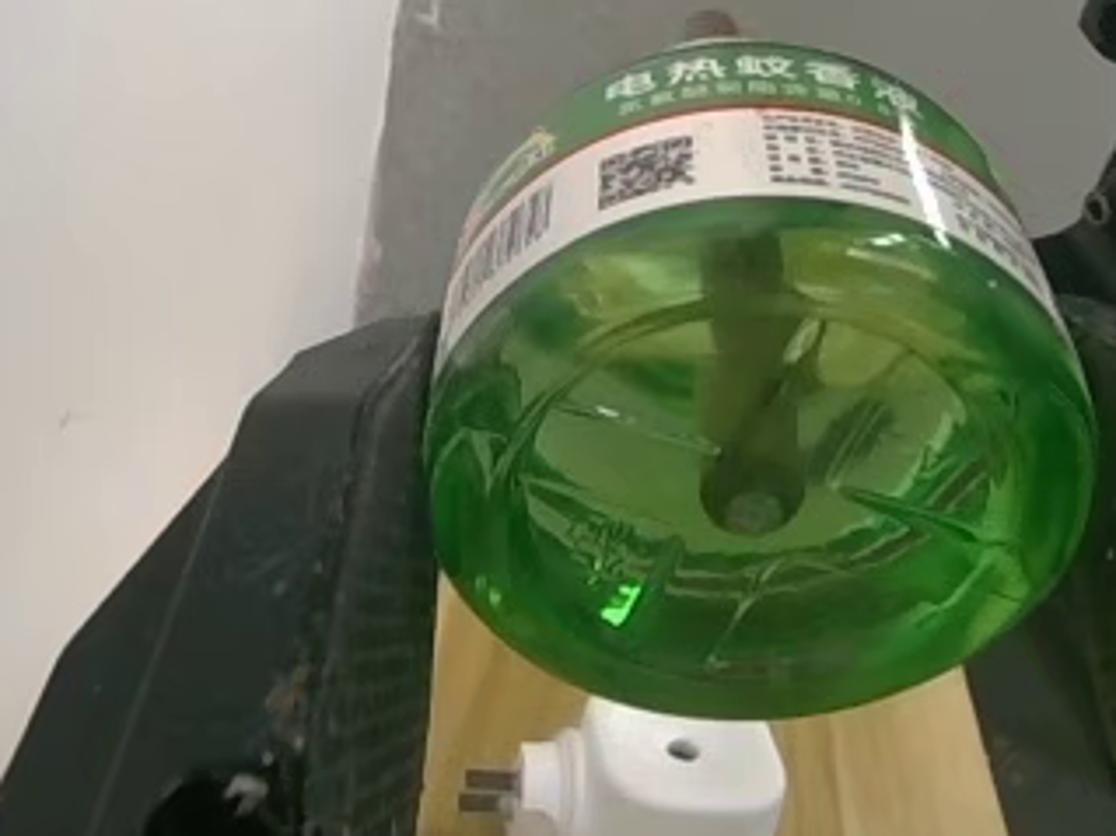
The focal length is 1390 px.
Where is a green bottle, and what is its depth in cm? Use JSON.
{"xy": [764, 431], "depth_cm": 8.6}
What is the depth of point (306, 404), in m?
0.081
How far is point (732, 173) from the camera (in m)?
0.083
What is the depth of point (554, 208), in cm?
8.7
